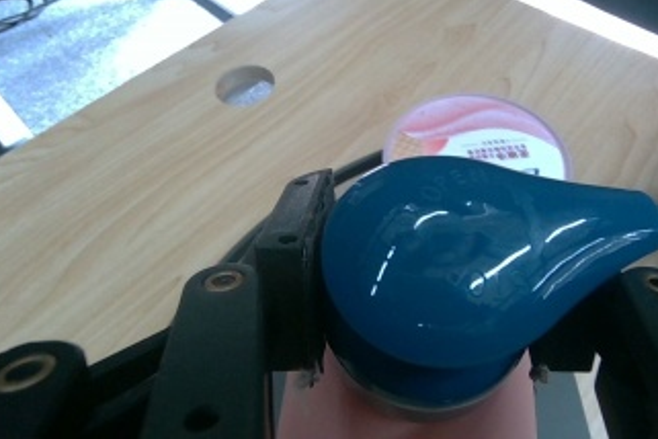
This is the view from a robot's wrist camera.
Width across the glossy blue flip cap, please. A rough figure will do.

2 inches.

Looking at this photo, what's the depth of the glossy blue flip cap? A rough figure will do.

3 inches.

